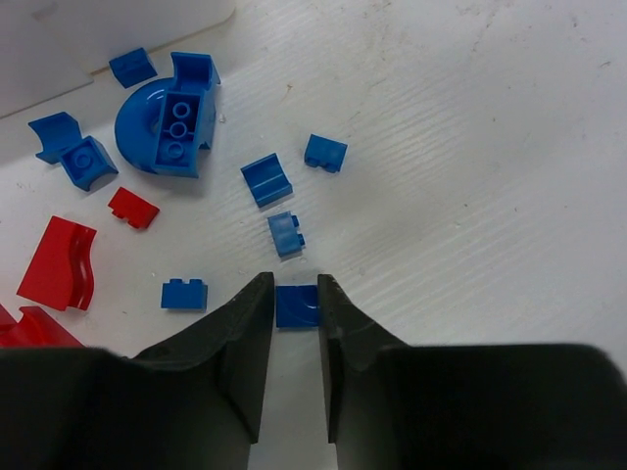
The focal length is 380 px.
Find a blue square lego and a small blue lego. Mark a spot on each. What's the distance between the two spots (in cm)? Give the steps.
Blue square lego: pixel (85, 162), depth ~ 15.6 cm
Small blue lego: pixel (266, 180), depth ~ 15.7 cm
Offset in the image plane ~ 7.5 cm
Depth offset = 15.7 - 15.6 = 0.1 cm
Total distance = sqrt(offset in the image plane**2 + depth offset**2) = sqrt(7.5**2 + 0.1**2) = 7.5 cm
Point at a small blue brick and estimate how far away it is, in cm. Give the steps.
Position in the image: (179, 296)
Edges: (162, 293), (207, 295)
Size in the image = sqrt((207 - 162)**2 + (295 - 293)**2) = 45 px
Physical size ~ 1.8 cm
Depth = focal length * physical size / size in the image = 380 * 1.8 / 45 = 15.2 cm
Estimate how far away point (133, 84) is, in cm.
16.8
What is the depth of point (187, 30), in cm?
16.5
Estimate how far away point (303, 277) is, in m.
0.156
